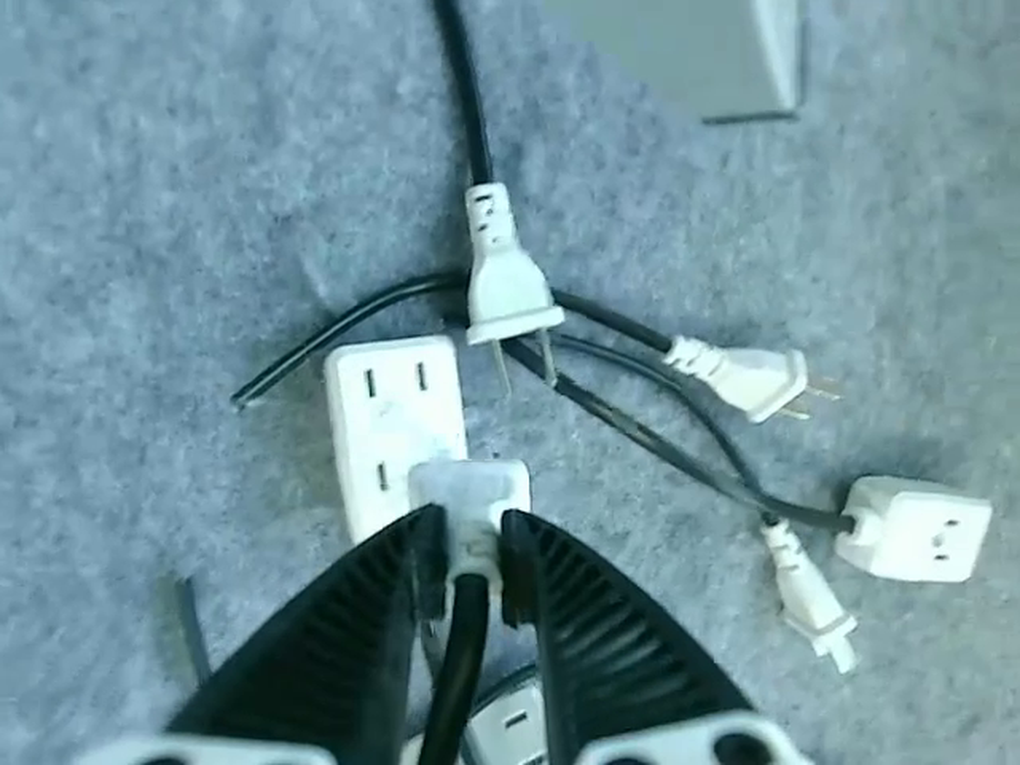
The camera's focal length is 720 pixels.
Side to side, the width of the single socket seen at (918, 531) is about 0.032 meters.
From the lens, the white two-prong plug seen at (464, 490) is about 0.135 meters away.
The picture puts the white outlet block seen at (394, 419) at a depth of 0.167 meters.
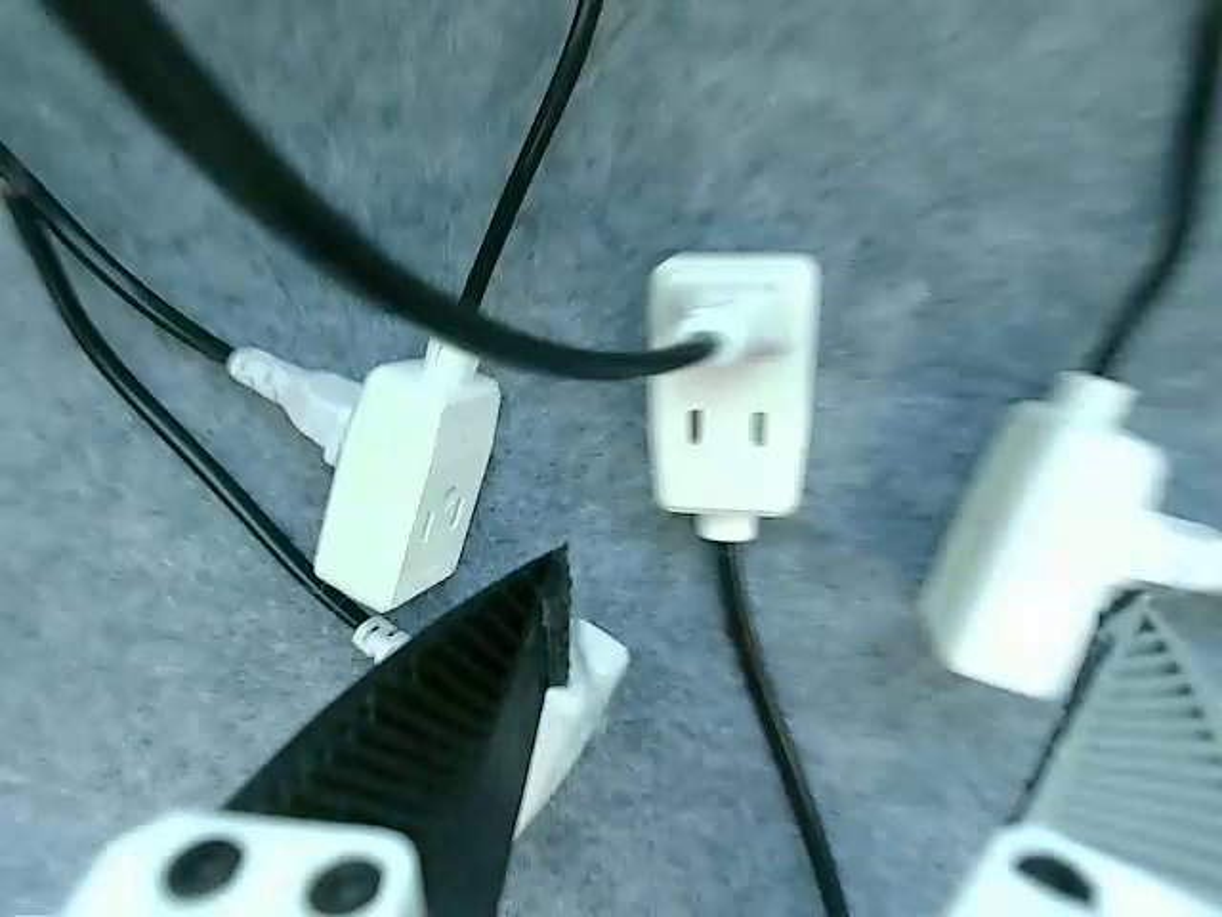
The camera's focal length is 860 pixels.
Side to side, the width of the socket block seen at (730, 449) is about 0.030 meters.
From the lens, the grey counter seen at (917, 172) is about 0.159 meters away.
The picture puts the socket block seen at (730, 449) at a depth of 0.160 meters.
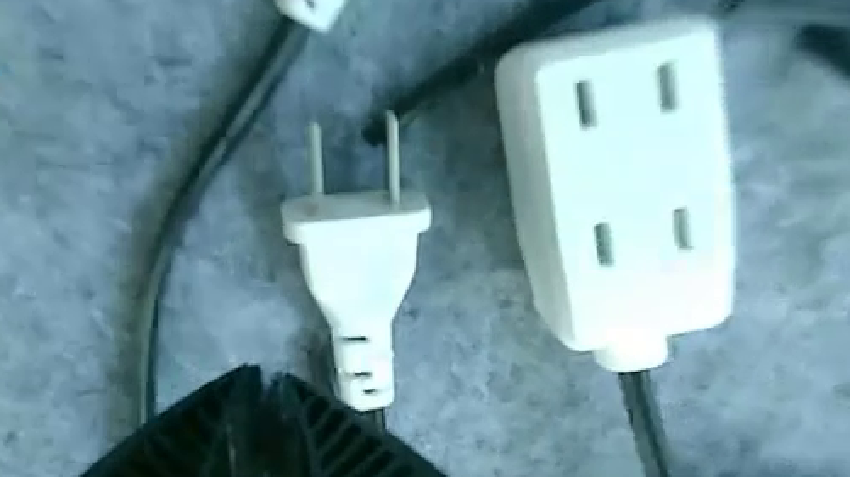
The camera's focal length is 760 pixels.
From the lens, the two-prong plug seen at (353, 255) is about 0.126 meters away.
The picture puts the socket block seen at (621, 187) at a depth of 0.114 meters.
